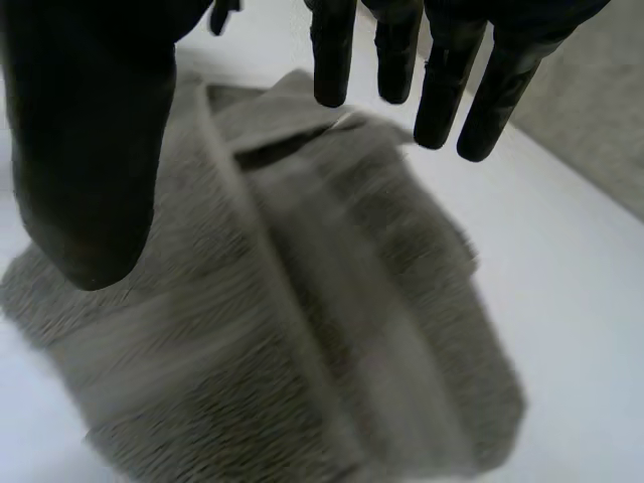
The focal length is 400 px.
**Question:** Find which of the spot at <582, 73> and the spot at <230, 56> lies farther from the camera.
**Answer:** the spot at <582, 73>

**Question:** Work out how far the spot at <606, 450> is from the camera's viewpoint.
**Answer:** 0.241 m

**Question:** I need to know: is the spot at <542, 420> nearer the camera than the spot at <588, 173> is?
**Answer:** yes

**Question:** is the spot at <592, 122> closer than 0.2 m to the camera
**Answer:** no

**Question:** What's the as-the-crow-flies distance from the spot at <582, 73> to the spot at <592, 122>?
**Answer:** 0.077 m

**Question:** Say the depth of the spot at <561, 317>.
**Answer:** 0.316 m

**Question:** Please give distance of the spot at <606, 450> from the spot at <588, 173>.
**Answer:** 0.535 m

